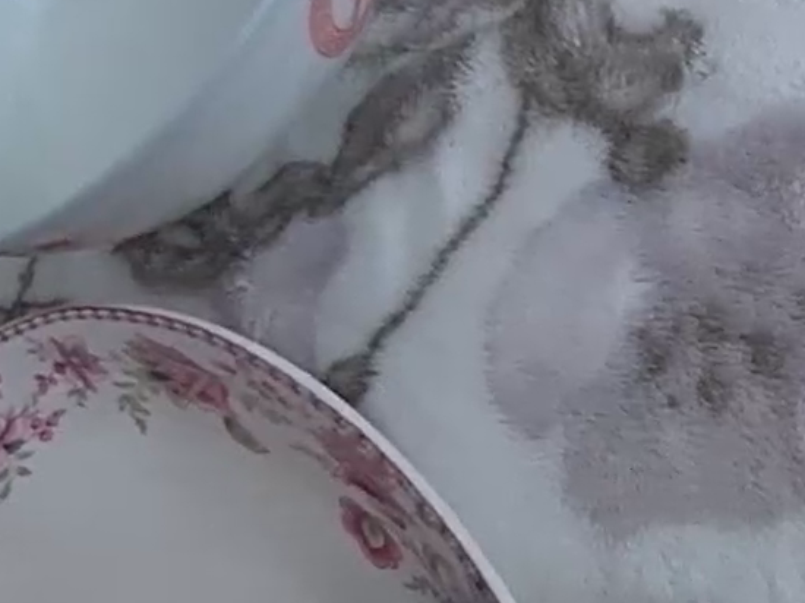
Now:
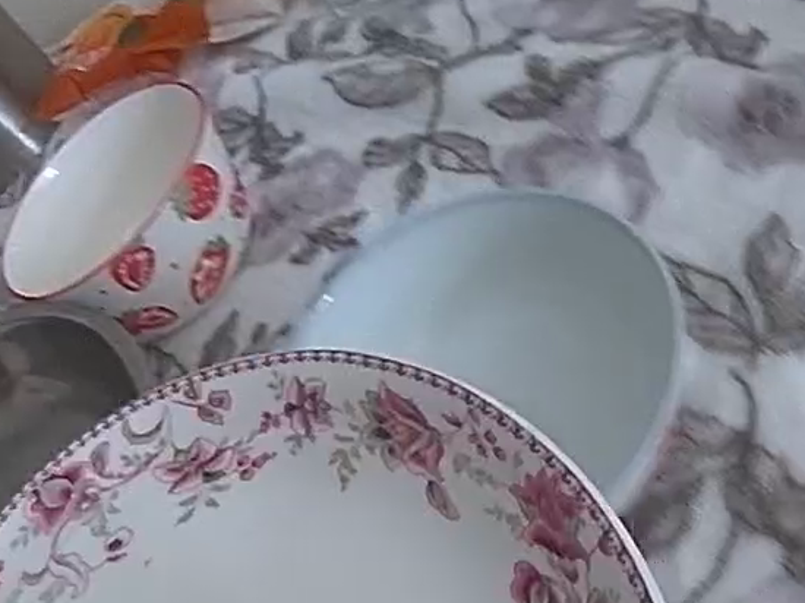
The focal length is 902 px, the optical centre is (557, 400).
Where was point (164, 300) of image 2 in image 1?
out of view
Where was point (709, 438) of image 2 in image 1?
out of view
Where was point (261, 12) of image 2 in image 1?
out of view
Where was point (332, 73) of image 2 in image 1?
out of view
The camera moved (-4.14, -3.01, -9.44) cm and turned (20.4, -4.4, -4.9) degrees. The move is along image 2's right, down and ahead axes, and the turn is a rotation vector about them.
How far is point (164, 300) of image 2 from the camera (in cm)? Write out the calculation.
Match in image 1: out of view, so can't triangulate
Estimated depth ≈ 33.5 cm
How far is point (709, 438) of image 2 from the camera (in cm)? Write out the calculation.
Match in image 1: out of view, so can't triangulate
Estimated depth ≈ 26.1 cm
